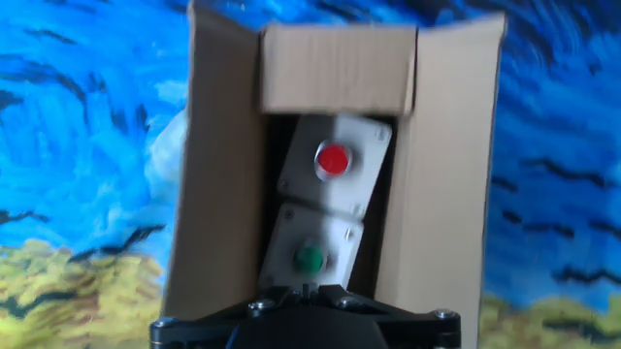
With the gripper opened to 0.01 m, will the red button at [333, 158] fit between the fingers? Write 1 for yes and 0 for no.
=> 0
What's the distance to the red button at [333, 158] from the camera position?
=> About 32.8 cm.
